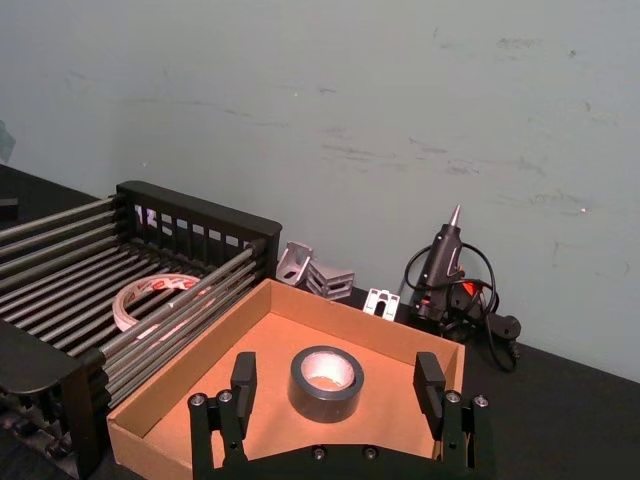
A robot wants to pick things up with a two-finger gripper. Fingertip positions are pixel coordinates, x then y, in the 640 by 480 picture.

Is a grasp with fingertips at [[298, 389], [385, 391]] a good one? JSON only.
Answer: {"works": false, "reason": "finger_hits_object"}

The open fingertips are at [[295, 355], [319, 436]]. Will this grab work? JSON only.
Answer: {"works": true}

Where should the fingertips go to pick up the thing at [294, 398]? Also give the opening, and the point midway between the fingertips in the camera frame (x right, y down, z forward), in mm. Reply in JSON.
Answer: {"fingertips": [[276, 380], [372, 397]], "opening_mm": 81, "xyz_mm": [1, 117, 322]}

